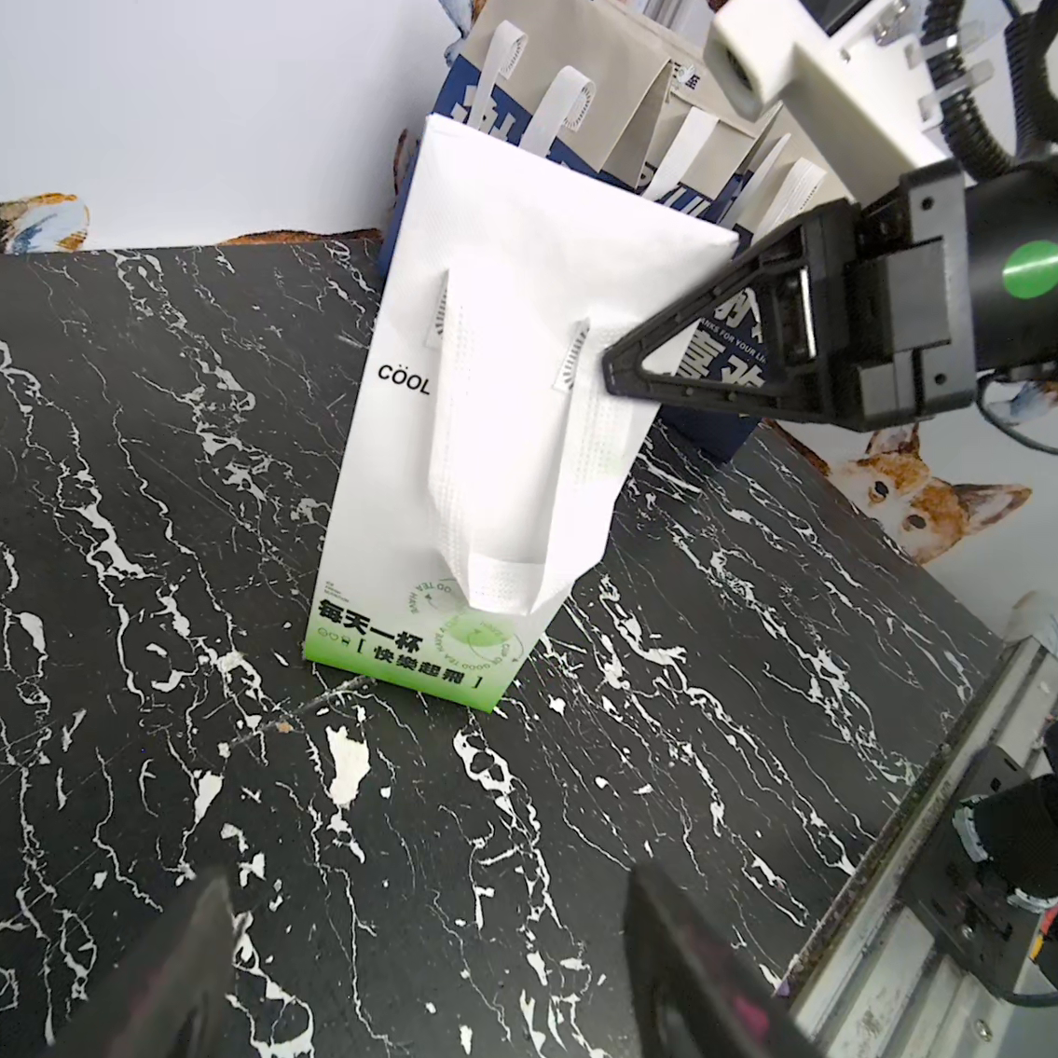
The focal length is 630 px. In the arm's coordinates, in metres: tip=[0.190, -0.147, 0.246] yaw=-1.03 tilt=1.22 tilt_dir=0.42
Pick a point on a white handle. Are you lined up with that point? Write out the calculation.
White handle: pixel (526, 402)
Where the gripper would land if lowered vertically: (263, 1055)
Gap right in the image ≈ 0.048 m
Gap up in the image ≈ 0.186 m
Image right, in the arm's axes = (cos(yaw), sin(yaw)) = (cos(-1.03), sin(-1.03)) = (0.515, -0.857)
Image up, in the arm's axes = (-sin(yaw), cos(yaw)) = (0.857, 0.515)
Move = gap right × image right + gap up × image up = 0.048 × (0.515, -0.857) + 0.186 × (0.857, 0.515) = (0.184, 0.055) m
Goal = tip + move = (0.190, -0.147) + (0.184, 0.055) = (0.374, -0.092) m
Distance to move = √(0.184² + 0.055²) = 0.192 m
Lined up (within 0.02 m)? 0.192 ≥ 0.02, so no
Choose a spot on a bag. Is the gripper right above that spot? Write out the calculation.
Bag: pixel (488, 452)
Where the gripper would land if lowered vertically: (263, 1055)
Gap right in the image ≈ 0.041 m
Gap up in the image ≈ 0.179 m
Image right, in the arm's axes = (cos(yaw), sin(yaw)) = (cos(-1.03), sin(-1.03)) = (0.515, -0.857)
Image up, in the arm's axes = (-sin(yaw), cos(yaw)) = (0.857, 0.515)
Move = gap right × image right + gap up × image up = 0.041 × (0.515, -0.857) + 0.179 × (0.857, 0.515) = (0.175, 0.057) m
Goal = tip + move = (0.190, -0.147) + (0.175, 0.057) = (0.365, -0.090) m
Distance to move = √(0.175² + 0.057²) = 0.184 m
Lined up (within 0.02 m)? 0.184 ≥ 0.02, so no
